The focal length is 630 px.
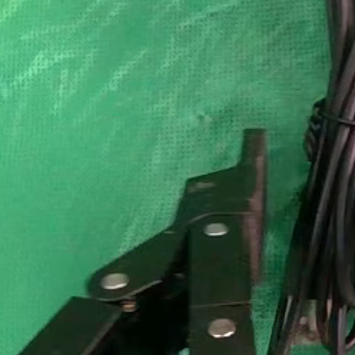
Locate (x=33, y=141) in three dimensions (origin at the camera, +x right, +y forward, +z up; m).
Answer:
(-0.039, 0.186, 0.011)

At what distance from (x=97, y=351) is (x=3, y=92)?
11.8 cm

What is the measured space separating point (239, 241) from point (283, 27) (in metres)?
0.09

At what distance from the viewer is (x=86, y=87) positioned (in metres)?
0.18

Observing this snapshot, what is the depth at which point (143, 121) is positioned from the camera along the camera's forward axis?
181 mm

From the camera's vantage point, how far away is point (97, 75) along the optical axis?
0.606 ft

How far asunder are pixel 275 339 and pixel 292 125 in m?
0.06

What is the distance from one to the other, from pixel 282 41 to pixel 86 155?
0.06 m

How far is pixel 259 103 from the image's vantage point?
17.5 cm

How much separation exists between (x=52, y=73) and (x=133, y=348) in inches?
4.30

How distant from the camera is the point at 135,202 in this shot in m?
0.18

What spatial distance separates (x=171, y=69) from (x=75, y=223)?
0.167 feet

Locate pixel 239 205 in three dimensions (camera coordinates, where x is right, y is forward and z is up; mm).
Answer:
(11, 112, -5)

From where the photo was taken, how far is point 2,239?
18.5 centimetres

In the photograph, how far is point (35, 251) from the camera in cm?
18.3

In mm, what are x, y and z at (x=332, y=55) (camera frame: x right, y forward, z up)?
(37, 143, 29)

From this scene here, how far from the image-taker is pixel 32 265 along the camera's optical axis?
0.599 ft

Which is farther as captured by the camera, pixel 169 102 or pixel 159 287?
pixel 169 102

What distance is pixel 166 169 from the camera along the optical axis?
179mm
